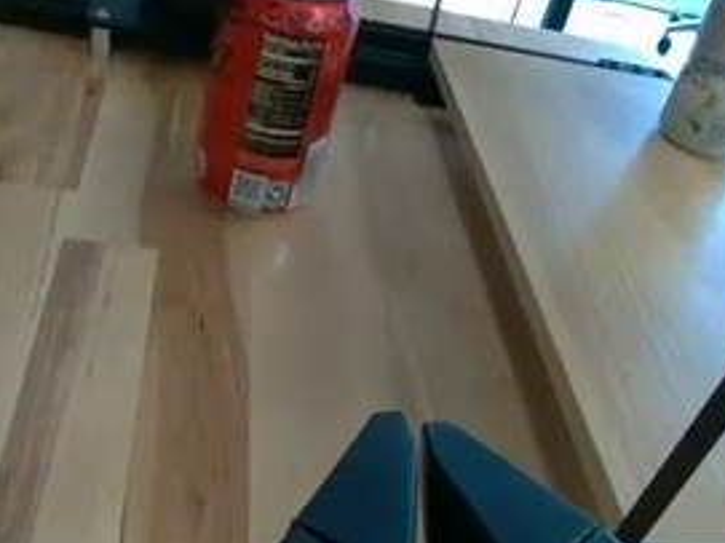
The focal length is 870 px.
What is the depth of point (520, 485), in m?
0.083
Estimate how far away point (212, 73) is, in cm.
42.4
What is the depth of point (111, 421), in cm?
32.8
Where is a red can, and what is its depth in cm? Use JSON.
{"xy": [287, 33], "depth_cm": 38.7}
